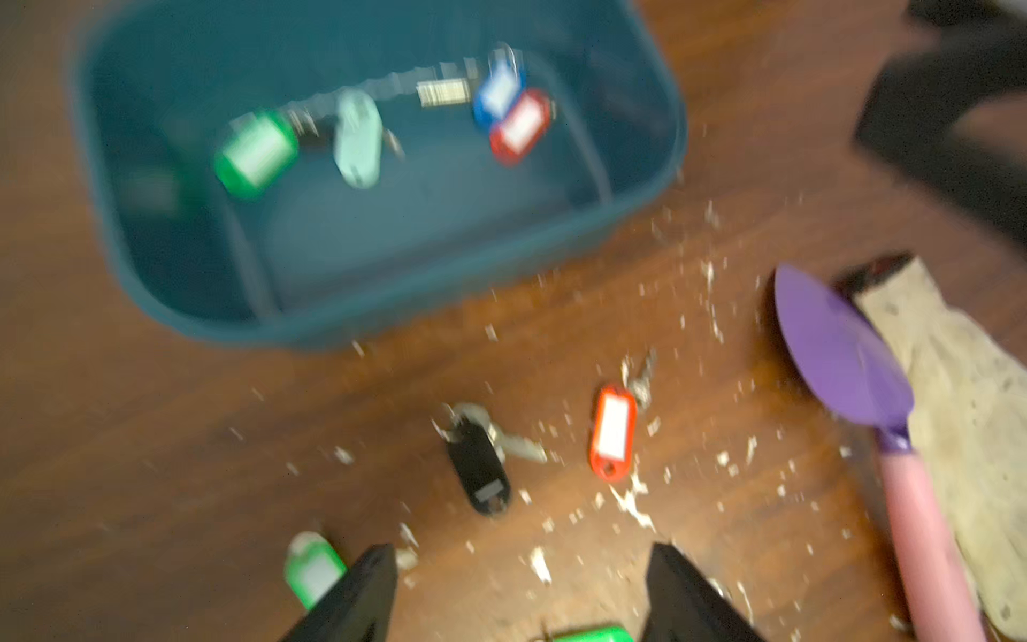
If the green key tag seen at (358, 135) and the red tag seen at (522, 128) traded places, would the red tag seen at (522, 128) then be on the right or left of the green key tag seen at (358, 135) in the photo? Answer: left
If a cloth is pulled across the picture starting from the right edge, which gets covered first: the green key tag seen at (358, 135) or the red tag seen at (522, 128)? Answer: the red tag
